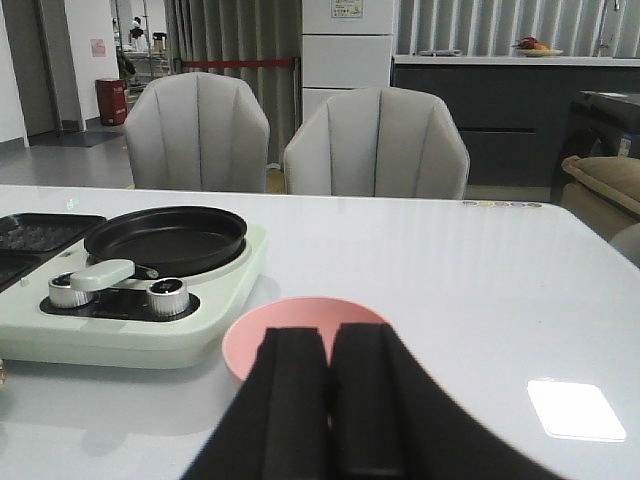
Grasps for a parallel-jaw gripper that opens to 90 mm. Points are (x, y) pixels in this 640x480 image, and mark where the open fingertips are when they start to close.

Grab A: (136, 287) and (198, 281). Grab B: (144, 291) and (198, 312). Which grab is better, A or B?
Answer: B

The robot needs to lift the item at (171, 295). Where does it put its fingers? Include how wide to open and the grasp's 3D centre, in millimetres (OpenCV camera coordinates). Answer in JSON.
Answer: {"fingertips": [[124, 301], [215, 302]], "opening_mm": 76, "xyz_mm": [-123, 61, 412]}

